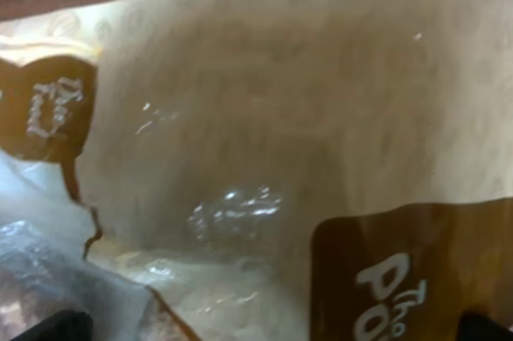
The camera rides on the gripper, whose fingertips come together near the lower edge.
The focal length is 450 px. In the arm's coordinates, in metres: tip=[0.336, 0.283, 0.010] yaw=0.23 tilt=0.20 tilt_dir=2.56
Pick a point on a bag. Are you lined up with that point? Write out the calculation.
Bag: at (309, 144)
Going straight down, the gripper lands at: (276, 331)
Gap right in the picture: about 0.006 m
Gap up in the picture: about 0.040 m
Picture right, in the arm's axes = (cos(yaw), sin(yaw)) = (cos(0.23), sin(0.23)) = (0.974, 0.228)
Picture up, in the arm's axes = (-sin(yaw), cos(yaw)) = (-0.228, 0.974)
Move = gap right * picture right + gap up * picture up = 0.006 * (0.974, 0.228) + 0.040 * (-0.228, 0.974) = (-0.003, 0.040) m
Target = tip + move = (0.336, 0.283) + (-0.003, 0.040) = (0.333, 0.323) m
Distance to move = sqrt((-0.003)^2 + 0.040^2) = 0.040 m
Lined up (within 0.02 m)? 0.040 >= 0.02, so no
